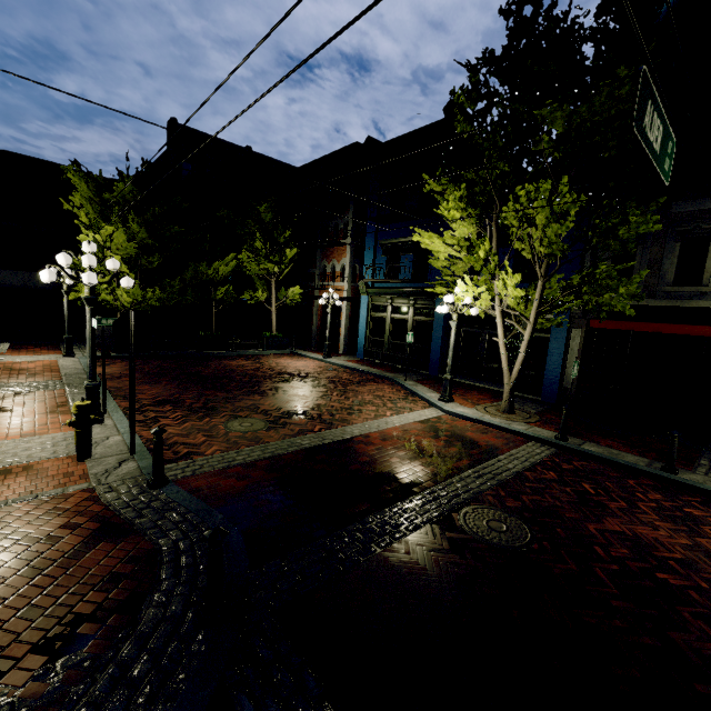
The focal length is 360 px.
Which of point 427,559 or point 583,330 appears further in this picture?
point 583,330

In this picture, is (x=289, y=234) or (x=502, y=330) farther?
(x=289, y=234)

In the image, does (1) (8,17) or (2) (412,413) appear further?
(1) (8,17)

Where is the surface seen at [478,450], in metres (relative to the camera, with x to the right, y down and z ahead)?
(2.74, 2.12, 7.93)

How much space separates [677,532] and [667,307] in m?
7.51

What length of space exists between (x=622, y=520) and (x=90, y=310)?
10.2 meters

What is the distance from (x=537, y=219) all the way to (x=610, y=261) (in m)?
4.46

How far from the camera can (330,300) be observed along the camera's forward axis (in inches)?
730

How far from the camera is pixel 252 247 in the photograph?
1884 centimetres

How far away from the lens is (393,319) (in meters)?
18.4

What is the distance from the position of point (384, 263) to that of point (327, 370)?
6.69m

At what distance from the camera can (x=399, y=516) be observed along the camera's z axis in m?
5.17

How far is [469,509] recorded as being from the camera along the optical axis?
5.48m

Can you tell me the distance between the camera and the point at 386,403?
11.3m

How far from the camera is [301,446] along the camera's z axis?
743 centimetres

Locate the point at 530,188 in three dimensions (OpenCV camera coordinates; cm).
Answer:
(418, -399, 849)

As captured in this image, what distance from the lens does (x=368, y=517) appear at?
200 inches

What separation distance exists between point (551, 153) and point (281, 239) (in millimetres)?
13672

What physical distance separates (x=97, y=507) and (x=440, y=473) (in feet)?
17.6

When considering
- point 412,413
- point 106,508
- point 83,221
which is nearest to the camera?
point 106,508

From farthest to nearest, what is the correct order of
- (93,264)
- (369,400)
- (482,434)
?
1. (369,400)
2. (482,434)
3. (93,264)

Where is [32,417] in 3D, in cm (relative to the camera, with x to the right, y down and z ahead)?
(-689, 132, 759)

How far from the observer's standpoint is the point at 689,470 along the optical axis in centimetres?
745
